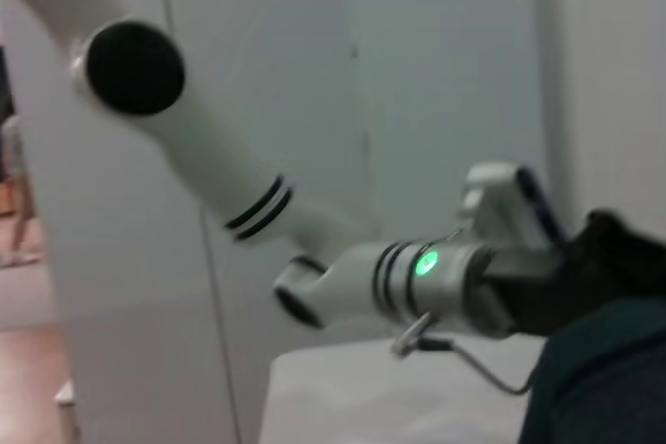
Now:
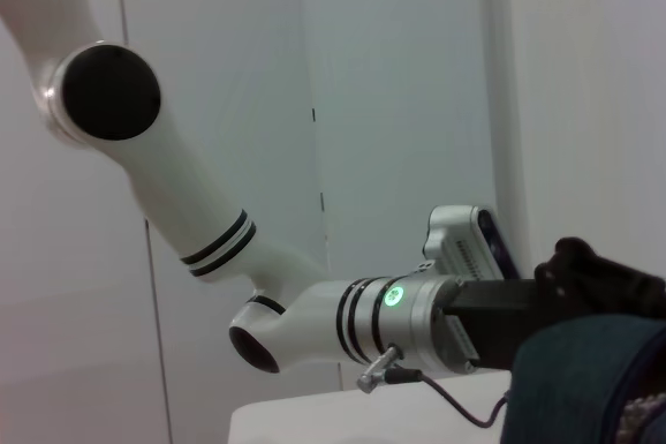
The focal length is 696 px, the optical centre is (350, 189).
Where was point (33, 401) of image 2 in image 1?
[99, 333]
